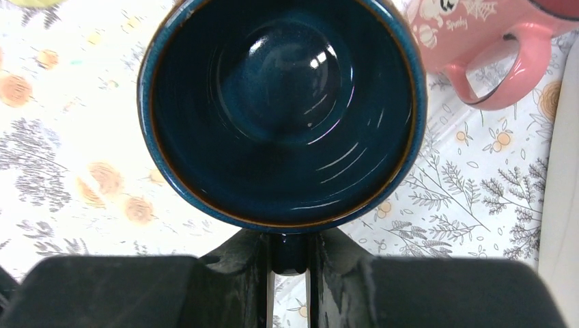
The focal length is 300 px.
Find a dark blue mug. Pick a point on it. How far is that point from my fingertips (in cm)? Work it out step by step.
Where the fingertips would meet: pixel (290, 203), depth ≈ 14.9 cm
Dark blue mug: pixel (282, 99), depth ≈ 12.2 cm
Ahead = object depth - fingertip depth = 12.2 - 14.9 = -2.7 cm
Right of the fingertips ≈ -0.3 cm
Down from the fingertips ≈ -4.6 cm
Distance = sqrt(ahead^2 + right^2 + down^2) = sqrt((-2.7)^2 + (-0.3)^2 + (-4.6)^2) = 5.3 cm
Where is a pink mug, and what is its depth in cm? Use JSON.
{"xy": [465, 30], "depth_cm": 19.5}
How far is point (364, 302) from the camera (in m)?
0.035
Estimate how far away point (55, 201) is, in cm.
25.6
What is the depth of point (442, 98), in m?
0.272
